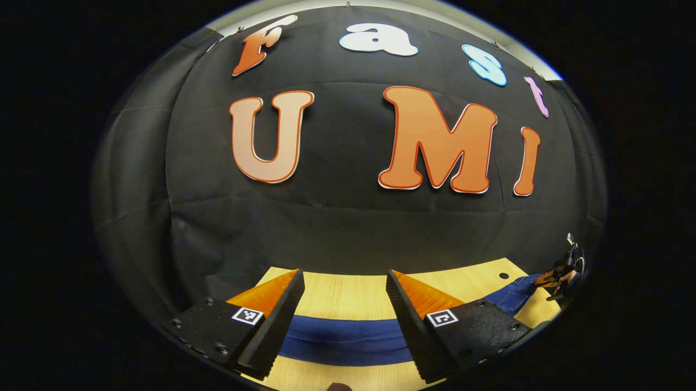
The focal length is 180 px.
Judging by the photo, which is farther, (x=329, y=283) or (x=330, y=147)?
(x=329, y=283)

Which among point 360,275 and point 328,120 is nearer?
point 328,120

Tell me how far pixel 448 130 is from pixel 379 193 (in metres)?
0.276

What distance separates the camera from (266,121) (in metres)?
0.385

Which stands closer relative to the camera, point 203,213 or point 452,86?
point 452,86

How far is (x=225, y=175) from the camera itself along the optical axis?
44.5 cm

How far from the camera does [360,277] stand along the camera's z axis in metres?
0.607

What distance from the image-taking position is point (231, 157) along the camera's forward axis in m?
0.429

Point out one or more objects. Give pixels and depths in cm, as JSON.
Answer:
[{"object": "black cloth wall", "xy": [348, 218], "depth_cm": 49.1}]

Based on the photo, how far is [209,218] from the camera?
1.582 feet

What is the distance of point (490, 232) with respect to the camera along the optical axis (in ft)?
1.616

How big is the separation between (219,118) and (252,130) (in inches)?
5.78

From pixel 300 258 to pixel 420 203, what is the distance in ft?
1.470

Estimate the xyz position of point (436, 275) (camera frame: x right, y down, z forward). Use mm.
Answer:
(364, 348, 582)

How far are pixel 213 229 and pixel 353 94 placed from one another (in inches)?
26.90

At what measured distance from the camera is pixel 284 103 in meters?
0.363

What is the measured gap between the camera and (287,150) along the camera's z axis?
415mm

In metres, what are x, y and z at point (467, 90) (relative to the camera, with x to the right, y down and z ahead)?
(0.360, -0.376, 0.321)
